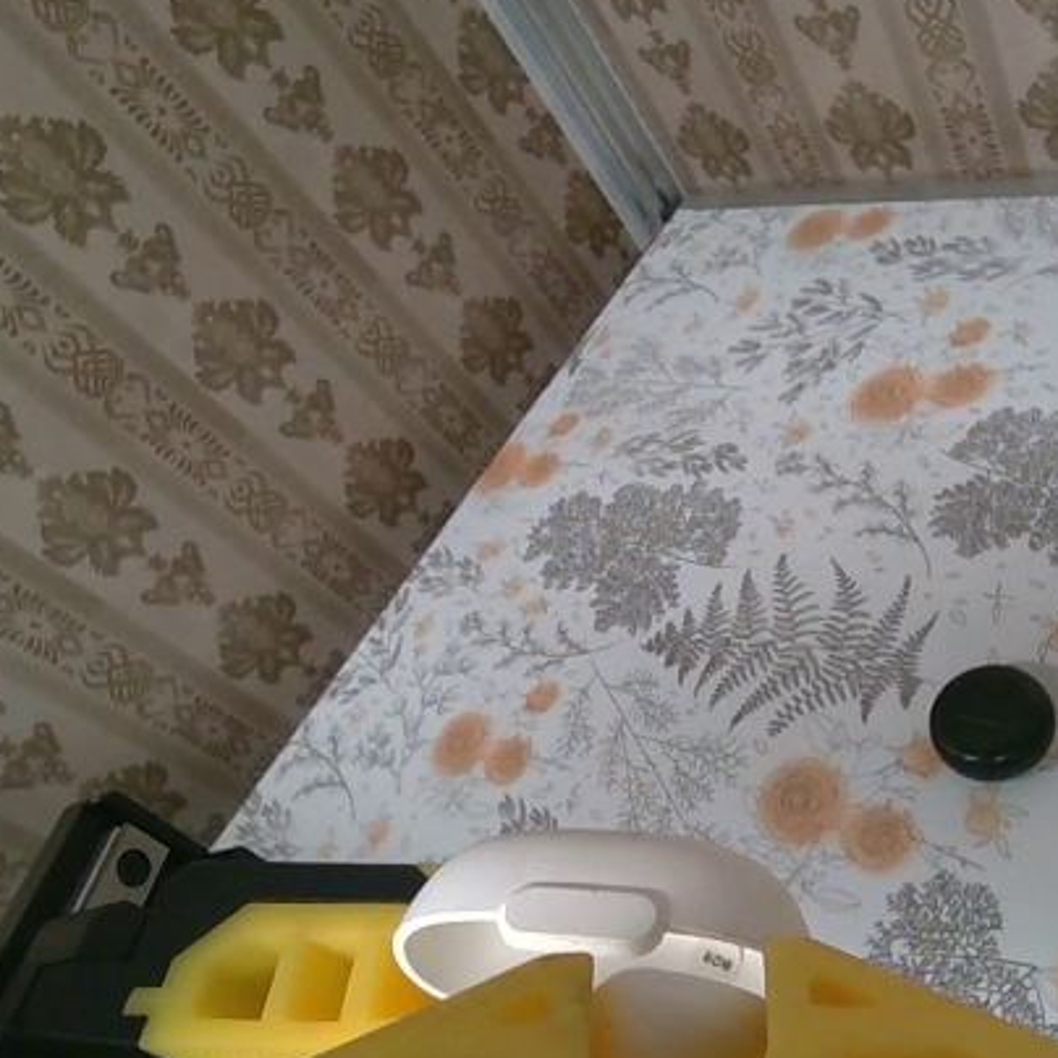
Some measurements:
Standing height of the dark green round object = 0.8 inches
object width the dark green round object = 1.8 inches
